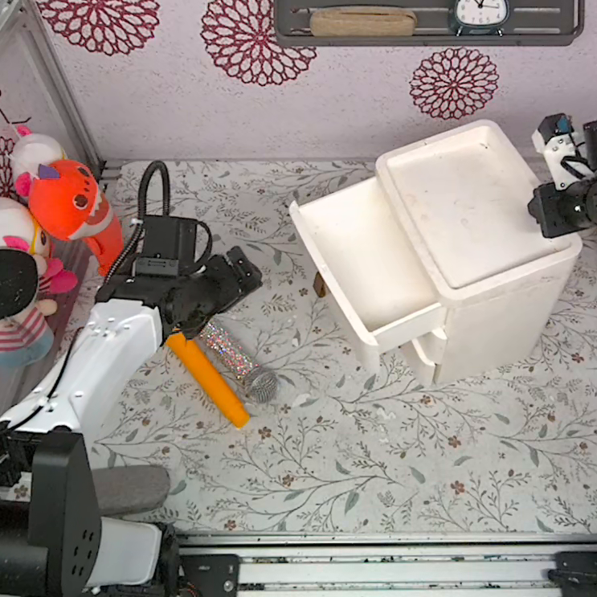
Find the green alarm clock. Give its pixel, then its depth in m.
(480, 1), 0.915 m
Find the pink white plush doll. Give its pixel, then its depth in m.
(9, 224), 0.874 m
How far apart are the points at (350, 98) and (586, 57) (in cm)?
44.6
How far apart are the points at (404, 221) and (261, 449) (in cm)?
39.3
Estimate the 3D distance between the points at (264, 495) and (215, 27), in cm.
76.0
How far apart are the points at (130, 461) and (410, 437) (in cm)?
40.6
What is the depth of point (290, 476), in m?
0.845
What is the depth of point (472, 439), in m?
0.880
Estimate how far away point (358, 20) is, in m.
0.900
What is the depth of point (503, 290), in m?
0.754
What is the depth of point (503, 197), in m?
0.854
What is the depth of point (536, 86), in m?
1.157
